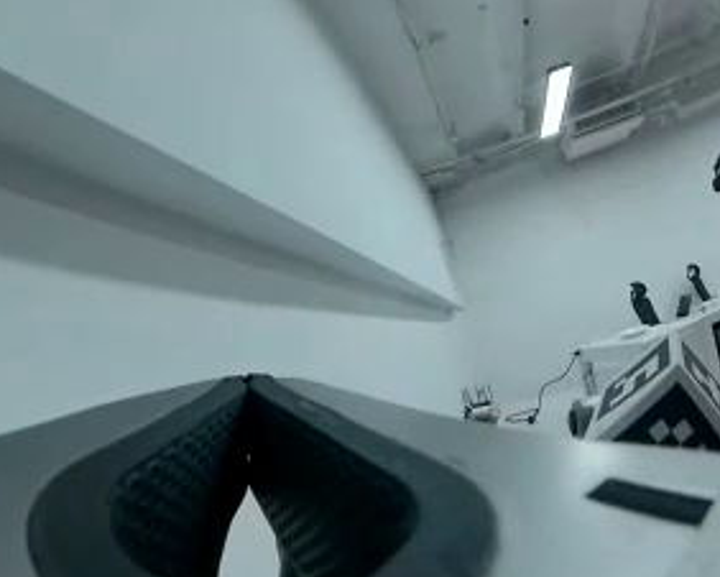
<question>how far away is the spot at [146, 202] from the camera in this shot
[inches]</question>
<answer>23.0 inches.</answer>
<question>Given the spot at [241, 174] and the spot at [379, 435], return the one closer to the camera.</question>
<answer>The spot at [379, 435], by the look of it.</answer>
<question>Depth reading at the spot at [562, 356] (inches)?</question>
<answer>179.1 inches from the camera.</answer>
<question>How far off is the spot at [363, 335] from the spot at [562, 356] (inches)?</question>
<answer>150.0 inches or so.</answer>
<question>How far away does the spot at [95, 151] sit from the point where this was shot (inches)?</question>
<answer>That's 15.7 inches.</answer>
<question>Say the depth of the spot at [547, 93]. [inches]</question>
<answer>The spot at [547, 93] sits about 115.2 inches away.</answer>
